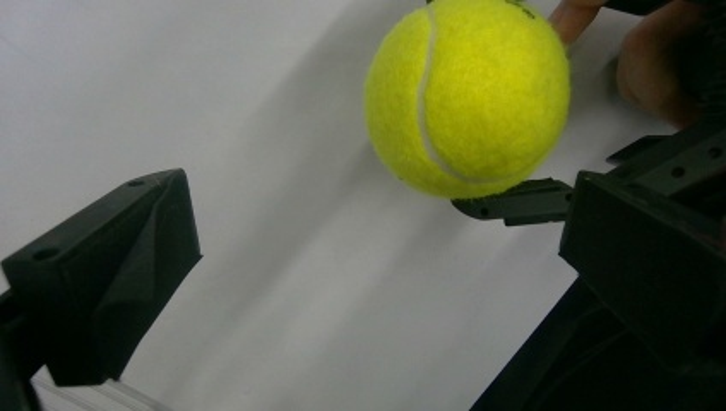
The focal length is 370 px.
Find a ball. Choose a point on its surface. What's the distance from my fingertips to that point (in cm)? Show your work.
Where the fingertips would meet: at (379, 189), depth ≈ 10.8 cm
Ball: at (468, 96), depth ≈ 9.9 cm
Forward = object depth - fingertip depth = 9.9 - 10.8 = -0.9 cm
Right of the fingertips ≈ 2.3 cm
Down from the fingertips ≈ -2.4 cm
Total distance = √(forward² + right² + down²) = √((-0.9)² + 2.3² + (-2.4)²) = 3.4 cm
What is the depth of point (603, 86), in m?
0.202
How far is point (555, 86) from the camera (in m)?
0.101
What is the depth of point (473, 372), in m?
0.215
